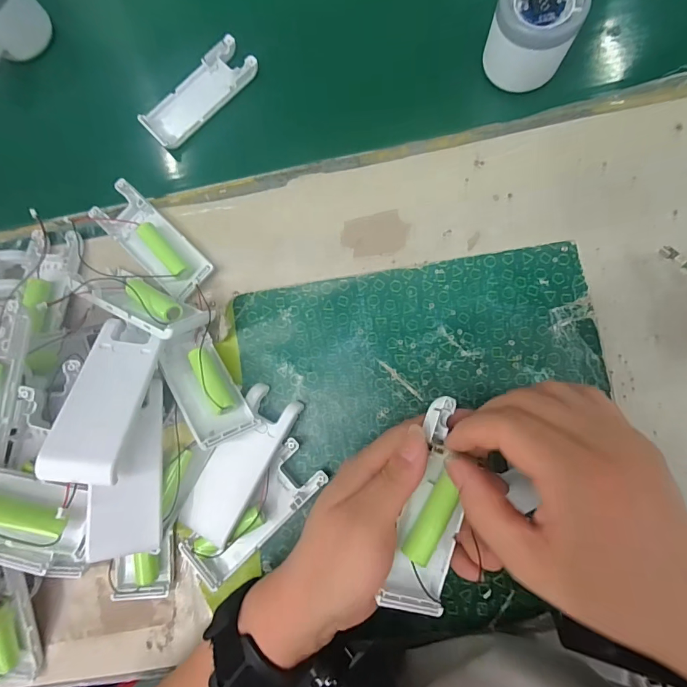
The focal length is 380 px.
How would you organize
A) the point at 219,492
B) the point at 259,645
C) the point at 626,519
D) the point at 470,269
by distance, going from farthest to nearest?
the point at 470,269, the point at 219,492, the point at 259,645, the point at 626,519

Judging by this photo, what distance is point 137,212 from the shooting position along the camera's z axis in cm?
29.6

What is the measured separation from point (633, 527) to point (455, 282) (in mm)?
179

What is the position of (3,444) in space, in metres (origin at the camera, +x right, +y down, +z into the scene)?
(-0.192, 0.057, 0.216)

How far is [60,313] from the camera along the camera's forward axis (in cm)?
28.8

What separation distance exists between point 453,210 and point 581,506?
0.21 meters

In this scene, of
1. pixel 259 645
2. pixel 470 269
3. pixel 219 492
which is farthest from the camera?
pixel 470 269

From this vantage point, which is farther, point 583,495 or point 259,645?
point 259,645

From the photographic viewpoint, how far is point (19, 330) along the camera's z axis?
0.22 m

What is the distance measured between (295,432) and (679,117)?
35.5 centimetres

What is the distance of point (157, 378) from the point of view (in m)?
0.25

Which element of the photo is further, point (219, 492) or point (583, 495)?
point (219, 492)

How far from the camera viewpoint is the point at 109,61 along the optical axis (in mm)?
643

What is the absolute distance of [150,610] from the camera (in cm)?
26.5

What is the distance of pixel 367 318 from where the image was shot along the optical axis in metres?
0.28

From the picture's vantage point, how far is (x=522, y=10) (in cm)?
26.2

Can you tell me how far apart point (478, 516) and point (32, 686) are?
0.33 m

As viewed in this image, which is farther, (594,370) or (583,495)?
(594,370)

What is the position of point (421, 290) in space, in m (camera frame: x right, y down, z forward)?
(0.057, -0.038, 0.276)

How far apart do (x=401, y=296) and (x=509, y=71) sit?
0.20m

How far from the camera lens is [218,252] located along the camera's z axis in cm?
29.4

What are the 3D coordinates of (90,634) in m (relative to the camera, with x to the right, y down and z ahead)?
(-0.177, 0.204, 0.268)

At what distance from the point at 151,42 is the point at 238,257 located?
66.2cm
